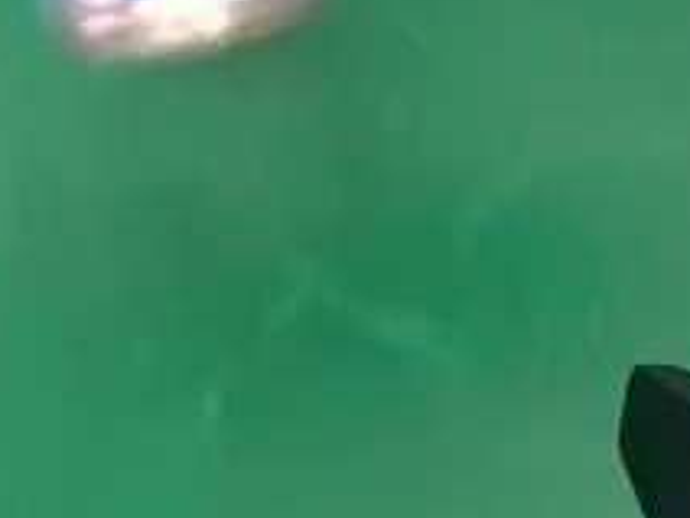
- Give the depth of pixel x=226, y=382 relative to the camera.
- 8.8 inches
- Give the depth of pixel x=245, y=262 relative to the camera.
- 8.7 inches
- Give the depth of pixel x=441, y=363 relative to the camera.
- 8.7 inches
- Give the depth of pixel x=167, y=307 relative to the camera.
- 8.7 inches
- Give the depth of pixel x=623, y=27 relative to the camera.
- 8.5 inches
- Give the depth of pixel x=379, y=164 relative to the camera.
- 8.6 inches
